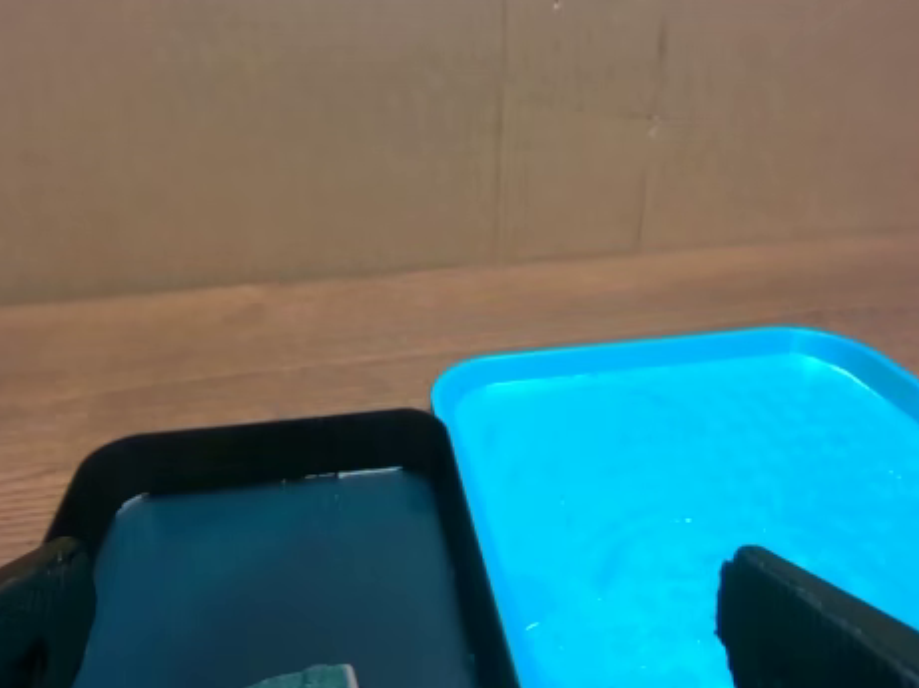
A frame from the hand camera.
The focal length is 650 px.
How much space is there between your fingertips and the turquoise tray at (706, 485) in cm? 30.2
